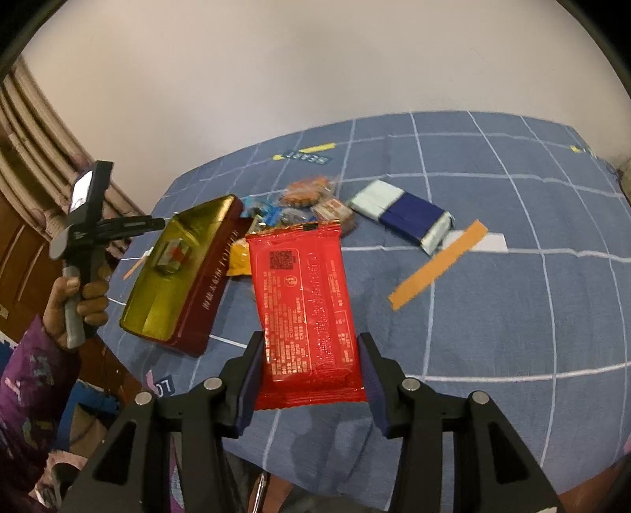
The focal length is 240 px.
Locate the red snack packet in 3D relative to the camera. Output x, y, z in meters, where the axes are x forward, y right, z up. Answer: (0.112, 0.001, -0.042)
